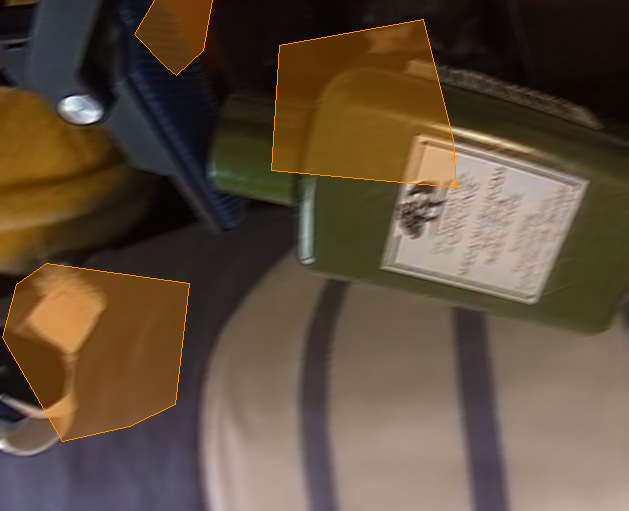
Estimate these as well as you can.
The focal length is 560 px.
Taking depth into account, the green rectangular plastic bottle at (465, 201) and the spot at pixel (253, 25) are 0.391 metres apart.
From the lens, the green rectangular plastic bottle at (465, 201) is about 0.091 metres away.
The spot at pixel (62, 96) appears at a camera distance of 0.081 metres.
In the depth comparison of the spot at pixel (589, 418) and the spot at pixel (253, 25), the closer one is the spot at pixel (589, 418).
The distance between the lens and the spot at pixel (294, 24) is 0.505 metres.
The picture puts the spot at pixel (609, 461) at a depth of 0.131 metres.
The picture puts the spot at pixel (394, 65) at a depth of 0.094 metres.
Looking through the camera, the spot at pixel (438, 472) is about 0.152 metres away.
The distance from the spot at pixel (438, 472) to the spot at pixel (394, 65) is 0.114 metres.
